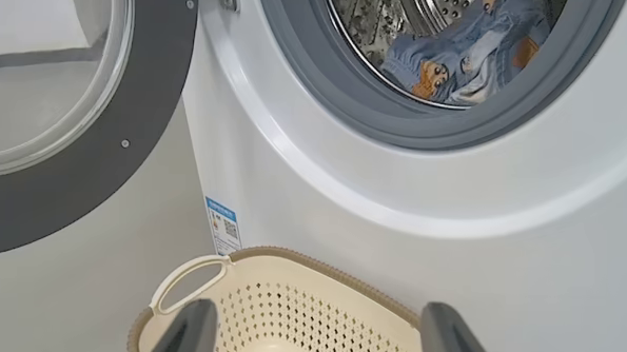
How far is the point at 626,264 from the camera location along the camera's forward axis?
1.168 feet

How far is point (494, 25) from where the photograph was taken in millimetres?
544

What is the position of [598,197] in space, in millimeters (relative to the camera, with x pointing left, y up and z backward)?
(-191, -15, -352)

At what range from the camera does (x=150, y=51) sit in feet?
1.634

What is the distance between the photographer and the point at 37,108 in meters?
0.449

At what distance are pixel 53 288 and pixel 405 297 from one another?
529mm

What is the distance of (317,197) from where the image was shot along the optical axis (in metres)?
0.549

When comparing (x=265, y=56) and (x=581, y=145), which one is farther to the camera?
(x=265, y=56)

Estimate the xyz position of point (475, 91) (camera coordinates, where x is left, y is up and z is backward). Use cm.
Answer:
(-16.1, 8.4, -53.1)

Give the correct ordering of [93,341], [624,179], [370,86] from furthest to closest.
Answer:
[93,341] → [370,86] → [624,179]

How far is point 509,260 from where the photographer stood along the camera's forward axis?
0.419m

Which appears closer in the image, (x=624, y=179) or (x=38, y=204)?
(x=624, y=179)

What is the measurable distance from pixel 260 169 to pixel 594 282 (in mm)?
352

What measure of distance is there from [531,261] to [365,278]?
0.190 metres

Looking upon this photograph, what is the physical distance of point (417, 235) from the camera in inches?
18.74

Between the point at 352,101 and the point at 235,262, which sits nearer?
the point at 352,101

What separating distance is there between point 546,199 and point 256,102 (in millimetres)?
306

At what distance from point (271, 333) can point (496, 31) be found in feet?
1.398

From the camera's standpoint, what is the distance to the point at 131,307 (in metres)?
0.708

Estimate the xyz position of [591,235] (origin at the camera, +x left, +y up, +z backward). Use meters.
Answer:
(-0.195, -0.042, -0.366)

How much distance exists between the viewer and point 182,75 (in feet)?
1.734

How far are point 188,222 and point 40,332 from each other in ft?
0.959

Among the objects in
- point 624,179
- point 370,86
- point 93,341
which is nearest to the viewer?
point 624,179
